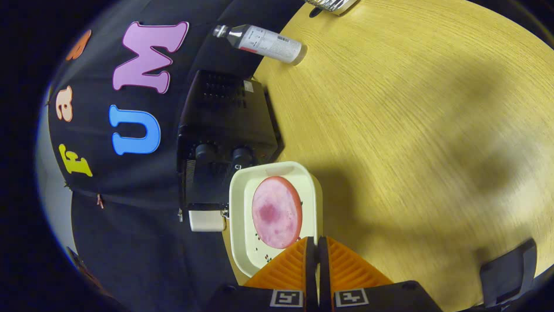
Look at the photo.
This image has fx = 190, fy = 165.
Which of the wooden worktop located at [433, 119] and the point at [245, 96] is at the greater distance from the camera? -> the point at [245, 96]
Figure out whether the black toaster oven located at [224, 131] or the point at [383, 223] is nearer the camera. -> the point at [383, 223]
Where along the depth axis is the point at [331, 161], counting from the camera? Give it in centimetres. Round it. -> 26 cm
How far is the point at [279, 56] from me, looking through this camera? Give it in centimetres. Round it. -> 34 cm
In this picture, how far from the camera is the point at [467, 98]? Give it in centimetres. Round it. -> 10 cm
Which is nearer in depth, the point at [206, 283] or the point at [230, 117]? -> the point at [230, 117]
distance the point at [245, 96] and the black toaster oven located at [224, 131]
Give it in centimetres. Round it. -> 14 cm
